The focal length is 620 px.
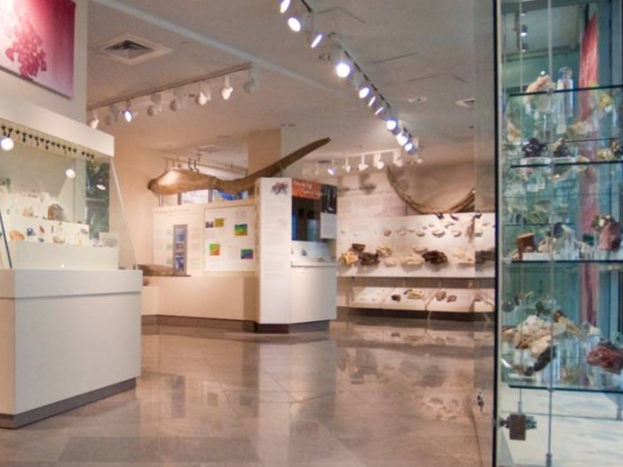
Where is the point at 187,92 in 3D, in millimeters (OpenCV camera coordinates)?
(-1751, -1923, 8511)

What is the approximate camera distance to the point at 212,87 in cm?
841

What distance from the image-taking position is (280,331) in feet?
34.8

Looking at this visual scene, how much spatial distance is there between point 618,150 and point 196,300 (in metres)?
9.06

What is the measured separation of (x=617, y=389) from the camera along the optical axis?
2956 millimetres

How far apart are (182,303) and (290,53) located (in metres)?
5.43

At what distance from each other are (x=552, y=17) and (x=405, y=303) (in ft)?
32.3

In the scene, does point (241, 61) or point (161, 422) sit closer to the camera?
point (161, 422)

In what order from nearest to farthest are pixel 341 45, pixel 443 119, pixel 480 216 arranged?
1. pixel 480 216
2. pixel 341 45
3. pixel 443 119

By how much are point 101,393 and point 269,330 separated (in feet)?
19.9

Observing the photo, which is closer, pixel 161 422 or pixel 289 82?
pixel 161 422

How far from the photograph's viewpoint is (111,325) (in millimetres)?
4700

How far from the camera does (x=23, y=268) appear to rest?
3719mm

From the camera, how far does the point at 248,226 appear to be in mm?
10833

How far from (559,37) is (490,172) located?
1.84 m

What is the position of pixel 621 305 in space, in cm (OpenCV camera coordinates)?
(160, 40, 367)

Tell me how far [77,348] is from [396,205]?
37.3 ft

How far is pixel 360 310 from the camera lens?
1434 centimetres

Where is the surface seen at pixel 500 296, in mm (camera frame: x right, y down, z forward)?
(758, 277, 2781)

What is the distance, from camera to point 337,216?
13845 millimetres

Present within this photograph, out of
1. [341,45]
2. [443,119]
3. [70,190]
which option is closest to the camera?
[70,190]

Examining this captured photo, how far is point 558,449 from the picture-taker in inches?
108
